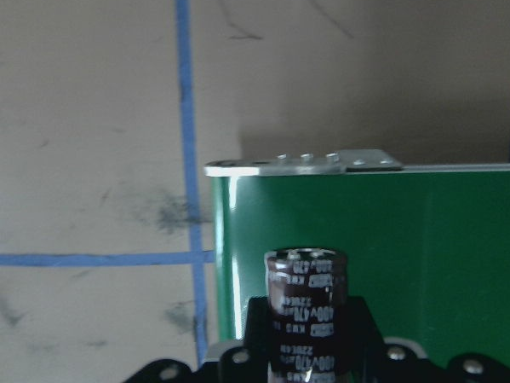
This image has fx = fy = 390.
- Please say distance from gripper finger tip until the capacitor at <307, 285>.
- around 0.052 meters
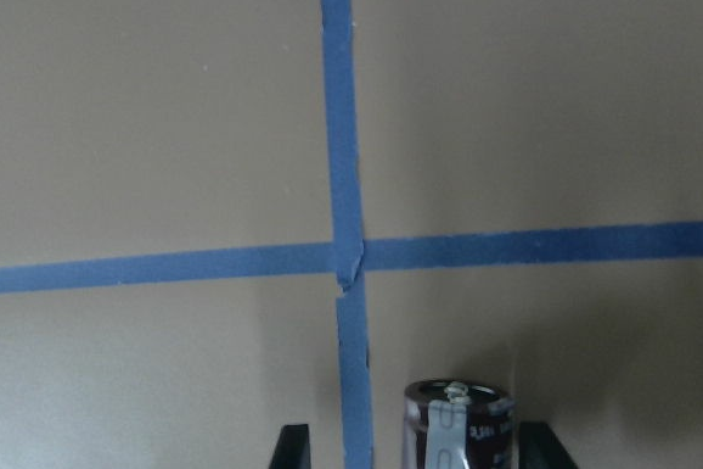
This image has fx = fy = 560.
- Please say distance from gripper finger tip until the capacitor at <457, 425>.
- around 0.025 meters
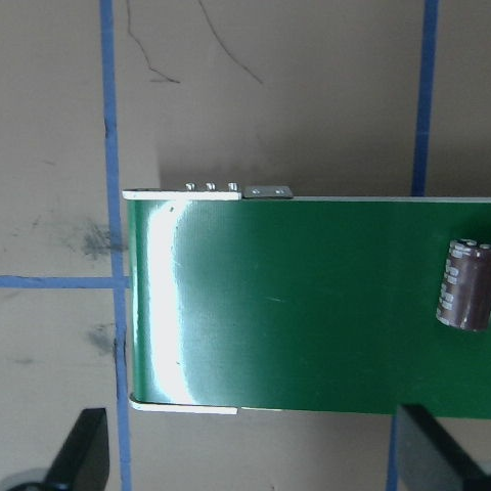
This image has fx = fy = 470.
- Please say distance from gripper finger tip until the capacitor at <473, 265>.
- around 0.204 meters
